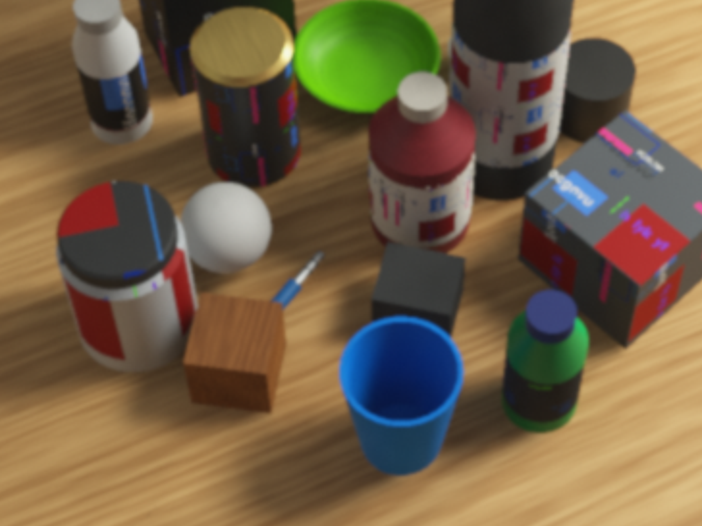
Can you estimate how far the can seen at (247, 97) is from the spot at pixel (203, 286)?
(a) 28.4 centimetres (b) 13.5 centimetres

b

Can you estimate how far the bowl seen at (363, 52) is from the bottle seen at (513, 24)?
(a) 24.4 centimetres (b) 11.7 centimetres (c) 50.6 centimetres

a

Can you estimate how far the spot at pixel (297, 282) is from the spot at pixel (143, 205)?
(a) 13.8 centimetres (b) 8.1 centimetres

a

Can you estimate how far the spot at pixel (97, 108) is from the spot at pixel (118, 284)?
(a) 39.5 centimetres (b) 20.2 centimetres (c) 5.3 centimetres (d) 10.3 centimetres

b

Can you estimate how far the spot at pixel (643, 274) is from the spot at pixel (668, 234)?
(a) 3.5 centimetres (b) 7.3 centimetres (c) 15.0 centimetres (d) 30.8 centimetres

a

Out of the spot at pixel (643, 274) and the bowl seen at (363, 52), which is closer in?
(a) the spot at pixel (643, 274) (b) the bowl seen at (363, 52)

a

